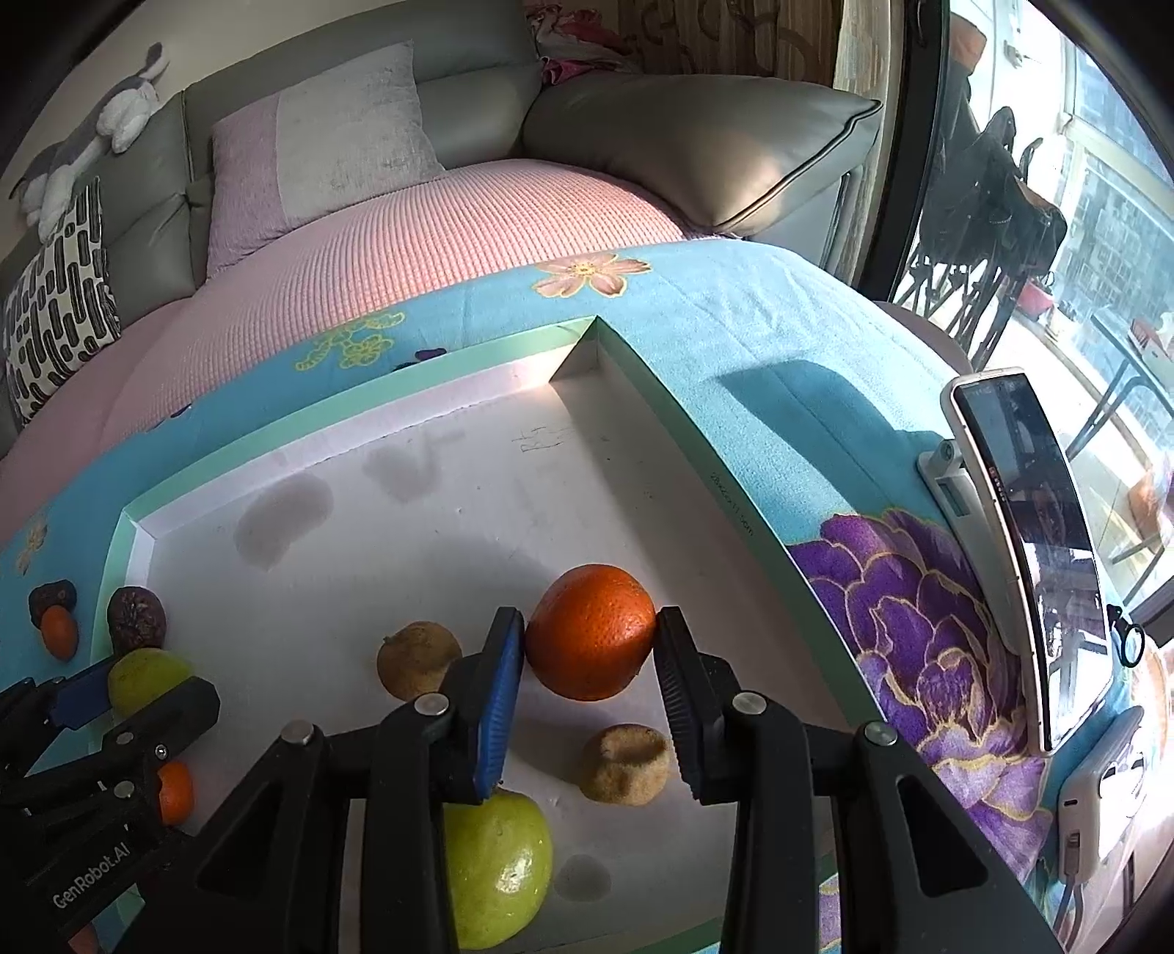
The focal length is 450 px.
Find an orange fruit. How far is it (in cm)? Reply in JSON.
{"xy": [593, 627], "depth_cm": 10.5}
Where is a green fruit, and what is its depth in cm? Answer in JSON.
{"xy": [499, 849], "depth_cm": 7.9}
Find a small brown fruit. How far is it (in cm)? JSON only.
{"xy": [413, 660], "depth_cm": 11.9}
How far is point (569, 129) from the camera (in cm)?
52.8
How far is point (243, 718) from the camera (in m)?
0.124
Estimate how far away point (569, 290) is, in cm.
27.6
